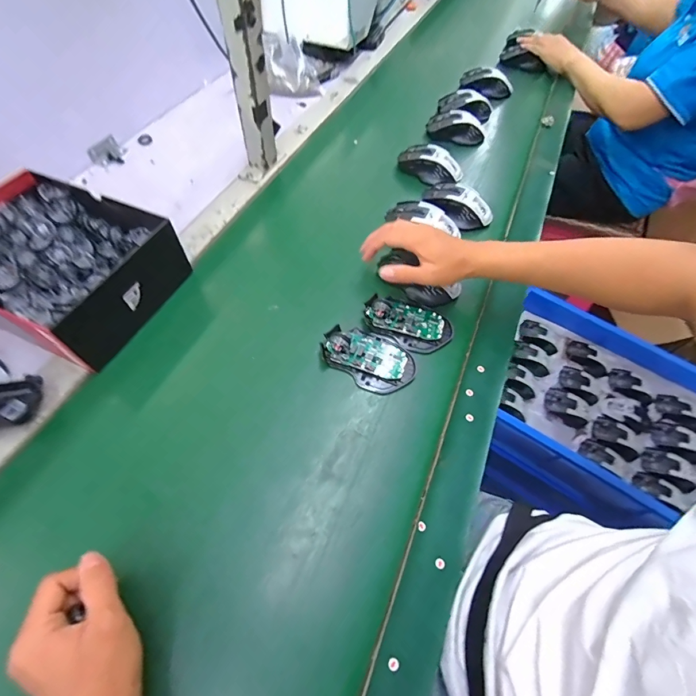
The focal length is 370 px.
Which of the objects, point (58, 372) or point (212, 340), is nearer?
point (58, 372)

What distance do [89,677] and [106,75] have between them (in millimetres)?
920

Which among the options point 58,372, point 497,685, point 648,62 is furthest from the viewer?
point 648,62

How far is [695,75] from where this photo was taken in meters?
0.675

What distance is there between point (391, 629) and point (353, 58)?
1101mm

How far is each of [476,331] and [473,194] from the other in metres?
0.240

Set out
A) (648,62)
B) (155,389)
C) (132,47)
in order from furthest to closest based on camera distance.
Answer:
1. (648,62)
2. (132,47)
3. (155,389)

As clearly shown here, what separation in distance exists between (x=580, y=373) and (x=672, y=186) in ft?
1.658

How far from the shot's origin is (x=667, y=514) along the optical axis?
68.6 centimetres

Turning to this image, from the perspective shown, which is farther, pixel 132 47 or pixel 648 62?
pixel 648 62

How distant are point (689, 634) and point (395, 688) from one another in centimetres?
20.9

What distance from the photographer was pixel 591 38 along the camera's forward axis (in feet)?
4.986

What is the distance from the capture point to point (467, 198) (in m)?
0.590

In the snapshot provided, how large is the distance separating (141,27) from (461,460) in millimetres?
885

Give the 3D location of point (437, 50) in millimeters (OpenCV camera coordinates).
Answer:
(283, -934, 1174)

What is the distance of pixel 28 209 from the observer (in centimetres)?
49.6

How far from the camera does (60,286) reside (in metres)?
0.470

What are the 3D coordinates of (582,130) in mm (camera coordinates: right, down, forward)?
(650, -604, 1038)

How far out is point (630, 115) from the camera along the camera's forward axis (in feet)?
2.582

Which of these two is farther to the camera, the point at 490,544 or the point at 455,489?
the point at 490,544

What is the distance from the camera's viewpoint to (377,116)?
1.083m

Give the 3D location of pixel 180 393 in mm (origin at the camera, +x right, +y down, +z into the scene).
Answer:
(-243, 66, 540)

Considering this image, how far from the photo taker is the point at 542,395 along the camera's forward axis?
0.879 meters
